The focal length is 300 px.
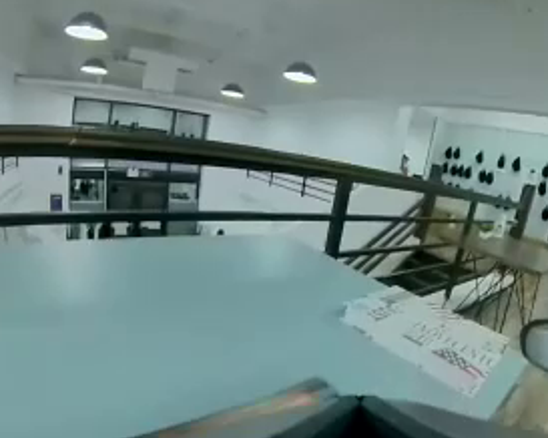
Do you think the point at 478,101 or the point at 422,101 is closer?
the point at 478,101

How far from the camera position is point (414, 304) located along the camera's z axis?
1.619 ft

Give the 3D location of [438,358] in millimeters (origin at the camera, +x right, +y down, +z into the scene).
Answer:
(214, 189, 338)

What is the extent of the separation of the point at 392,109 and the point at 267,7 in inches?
102.81

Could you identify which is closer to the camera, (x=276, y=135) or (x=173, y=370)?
(x=173, y=370)

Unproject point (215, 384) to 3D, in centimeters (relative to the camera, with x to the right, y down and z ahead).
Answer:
(-7.2, 18.3, 31.8)

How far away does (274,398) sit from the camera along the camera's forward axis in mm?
301

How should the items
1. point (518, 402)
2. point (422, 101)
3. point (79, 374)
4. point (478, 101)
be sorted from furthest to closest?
point (422, 101) > point (478, 101) > point (518, 402) > point (79, 374)

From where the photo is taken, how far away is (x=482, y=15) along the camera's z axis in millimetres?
2978

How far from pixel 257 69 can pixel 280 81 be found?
0.657 m

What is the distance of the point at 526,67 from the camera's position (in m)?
2.599

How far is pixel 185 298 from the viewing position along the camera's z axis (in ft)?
1.678

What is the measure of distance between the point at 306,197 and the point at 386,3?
3.792 metres

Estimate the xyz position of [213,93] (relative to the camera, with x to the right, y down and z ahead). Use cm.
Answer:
(-154.1, -306.3, 740.6)

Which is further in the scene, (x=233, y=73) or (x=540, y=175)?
(x=233, y=73)

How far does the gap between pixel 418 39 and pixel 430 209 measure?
8.464 ft

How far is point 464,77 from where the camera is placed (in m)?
3.287

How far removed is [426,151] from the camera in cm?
533.7

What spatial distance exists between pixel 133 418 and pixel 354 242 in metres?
3.433

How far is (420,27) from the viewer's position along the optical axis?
3.757m

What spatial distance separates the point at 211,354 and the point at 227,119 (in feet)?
27.620

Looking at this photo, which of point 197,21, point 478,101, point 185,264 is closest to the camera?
point 185,264

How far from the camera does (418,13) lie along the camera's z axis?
3.677 meters
